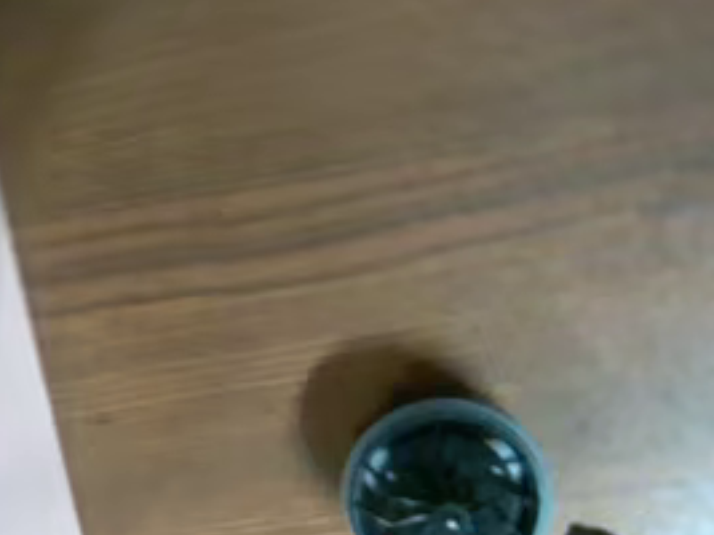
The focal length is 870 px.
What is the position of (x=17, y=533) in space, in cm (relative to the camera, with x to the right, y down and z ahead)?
(-8.6, 6.8, 20.9)

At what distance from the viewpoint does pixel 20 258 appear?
246 mm

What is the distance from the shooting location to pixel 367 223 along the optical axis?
0.245 metres

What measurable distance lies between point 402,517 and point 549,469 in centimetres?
4.8

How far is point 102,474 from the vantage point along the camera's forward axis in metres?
0.252

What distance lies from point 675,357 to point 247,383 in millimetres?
116

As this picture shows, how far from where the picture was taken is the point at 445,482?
8.91 inches

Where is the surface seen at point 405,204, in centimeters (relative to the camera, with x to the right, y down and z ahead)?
(1.2, -1.7, 24.5)

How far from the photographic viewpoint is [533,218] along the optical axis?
245 millimetres

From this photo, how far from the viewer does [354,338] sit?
24.8 centimetres

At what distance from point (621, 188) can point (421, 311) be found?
62 mm

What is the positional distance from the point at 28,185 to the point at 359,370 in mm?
110

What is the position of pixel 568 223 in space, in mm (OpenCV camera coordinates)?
(55, -12, 245)

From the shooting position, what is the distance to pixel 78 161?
24.4cm

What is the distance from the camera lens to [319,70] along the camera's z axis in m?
0.241

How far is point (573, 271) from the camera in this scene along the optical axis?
0.246 m

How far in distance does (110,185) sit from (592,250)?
5.29 inches
